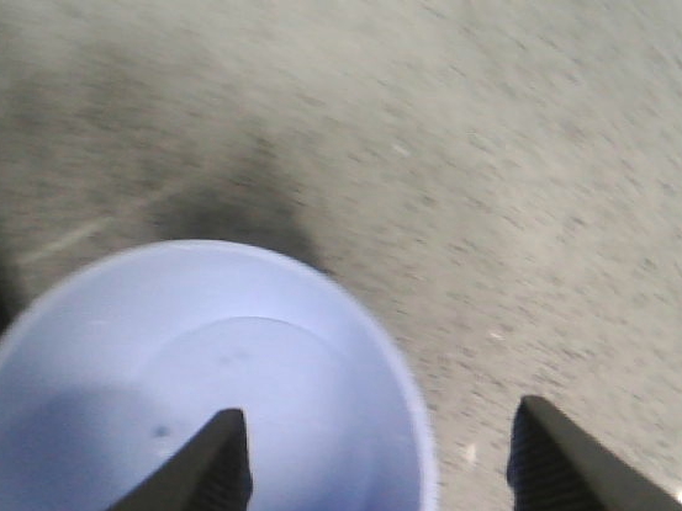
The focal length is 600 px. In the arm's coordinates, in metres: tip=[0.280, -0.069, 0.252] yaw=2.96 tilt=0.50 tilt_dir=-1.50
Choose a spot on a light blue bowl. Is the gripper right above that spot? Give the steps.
Light blue bowl: at (170, 333)
Going straight down, the gripper lands at: (413, 413)
Offset right in the picture ≈ -0.103 m
Offset up in the picture ≈ 0.029 m
Picture right, in the arm's axes = (cos(yaw), sin(yaw)) = (cos(2.96), sin(2.96)) = (-0.984, 0.181)
Picture up, in the arm's axes = (-sin(yaw), cos(yaw)) = (-0.181, -0.984)
Move = offset right · picture right + offset up · picture up = -0.103 · (-0.984, 0.181) + 0.029 · (-0.181, -0.984) = (0.096, -0.047) m
Goal = tip + move = (0.280, -0.069) + (0.096, -0.047) = (0.376, -0.116) m
Distance to move = √(0.096² + (-0.047)²) = 0.107 m
Lined up (within 0.02 m)? 0.107 ≥ 0.02, so no
